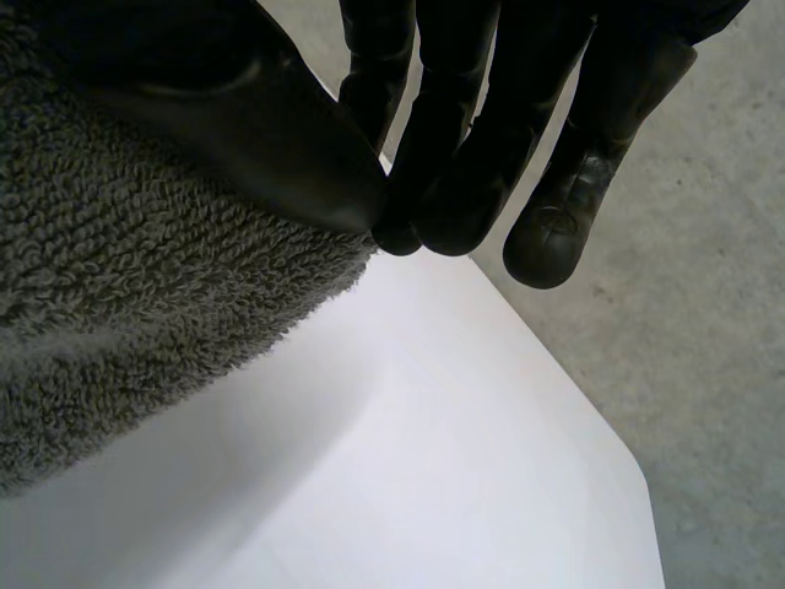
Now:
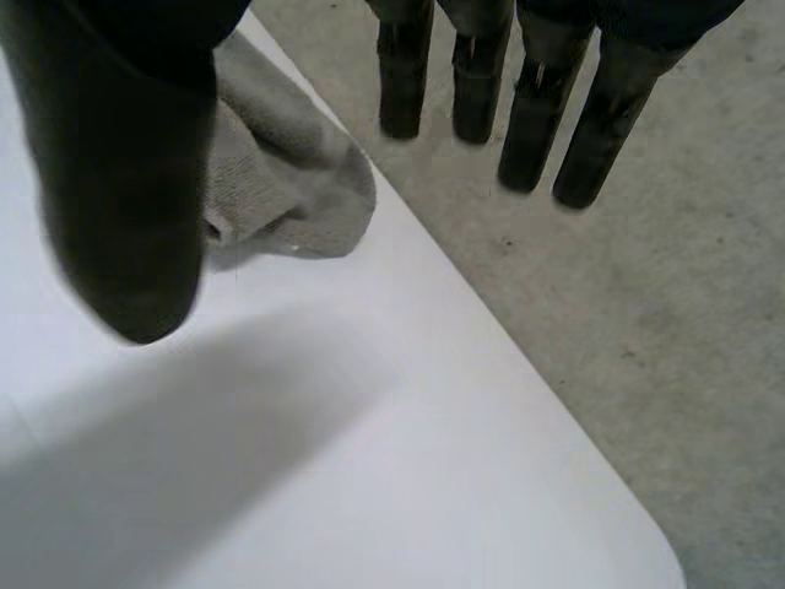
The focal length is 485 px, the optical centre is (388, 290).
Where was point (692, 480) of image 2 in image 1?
[655, 402]
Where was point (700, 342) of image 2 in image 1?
[662, 278]
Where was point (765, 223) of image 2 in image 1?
[719, 166]
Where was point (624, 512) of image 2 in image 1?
[597, 432]
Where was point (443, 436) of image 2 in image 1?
[439, 359]
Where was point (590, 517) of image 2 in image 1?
[568, 433]
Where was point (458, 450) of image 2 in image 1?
[452, 372]
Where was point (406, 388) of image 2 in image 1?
[405, 318]
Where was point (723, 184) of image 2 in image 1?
[681, 131]
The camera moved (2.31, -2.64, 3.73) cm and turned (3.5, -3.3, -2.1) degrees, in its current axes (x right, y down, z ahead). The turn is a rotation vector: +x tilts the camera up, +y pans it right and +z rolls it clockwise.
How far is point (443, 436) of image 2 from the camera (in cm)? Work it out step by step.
Match in image 1: (439, 359)
Lens distortion: small
With the camera's turn undone = (439, 359) rotated by (-3.5, 3.3, 2.1) degrees = (465, 393)
Disparity in y = 393 - 436 = -43 px
Pixels from centre = 393 - 290 = 103 px
Depth = (focal length * move down - pixels from centre * move ahead) / disparity = (485 * (-2.64) - 103 * 3.73) / (-43) = (-1280.4 - 384.19) / (-43) = -1664.59 / (-43) = 38.7 cm
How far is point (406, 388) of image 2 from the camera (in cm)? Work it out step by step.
Match in image 1: (405, 318)
Lens distortion: small
With the camera's turn undone = (405, 318) rotated by (-3.5, 3.3, 2.1) degrees = (432, 349)
Disparity in y = 349 - 388 = -39 px
Pixels from centre = 349 - 290 = 59 px
Depth = (focal length * move down - pixels from centre * move ahead) / disparity = (485 * (-2.64) - 59 * 3.73) / (-39) = (-1280.4 - 220.07) / (-39) = -1500.47 / (-39) = 38.5 cm
